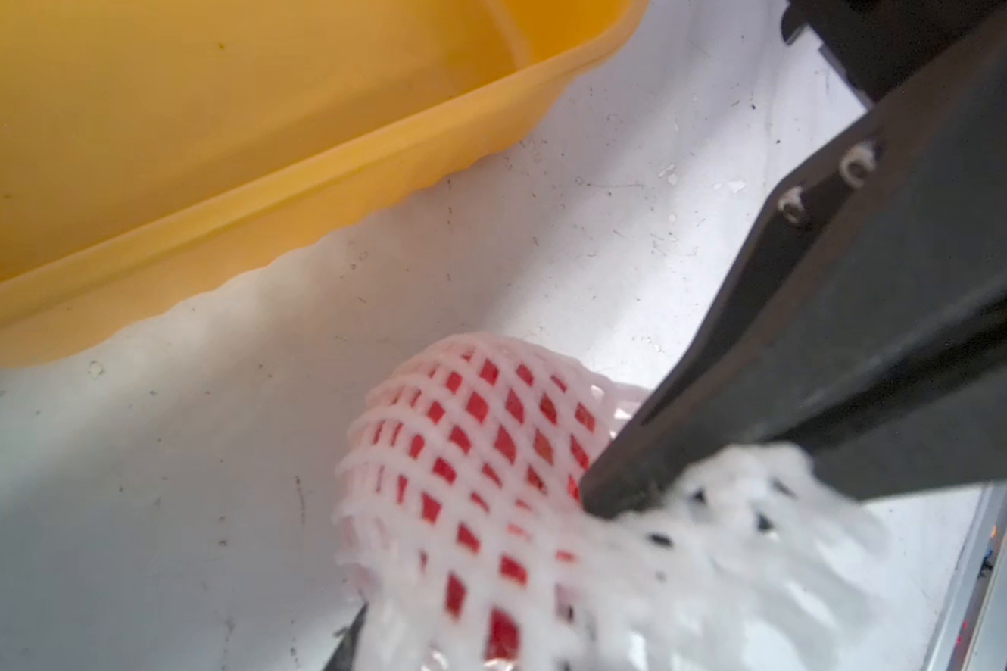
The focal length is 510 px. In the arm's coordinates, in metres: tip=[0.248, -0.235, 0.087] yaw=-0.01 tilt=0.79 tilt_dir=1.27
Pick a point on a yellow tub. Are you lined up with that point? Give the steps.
Yellow tub: at (91, 95)
Where the gripper would land if lowered vertically: (421, 579)
Gap right in the picture: about -0.108 m
Gap up in the picture: about 0.133 m
Picture right, in the arm's axes = (cos(yaw), sin(yaw)) = (cos(-0.01), sin(-0.01)) = (1.000, -0.010)
Picture up, in the arm's axes = (-sin(yaw), cos(yaw)) = (0.010, 1.000)
Move = gap right * picture right + gap up * picture up = -0.108 * (1.000, -0.010) + 0.133 * (0.010, 1.000) = (-0.107, 0.134) m
New position = tip + move = (0.248, -0.235) + (-0.107, 0.134) = (0.141, -0.101) m
Distance to move = sqrt((-0.107)^2 + 0.134^2) = 0.171 m
Lined up (within 0.02 m)? 0.171 >= 0.02, so no
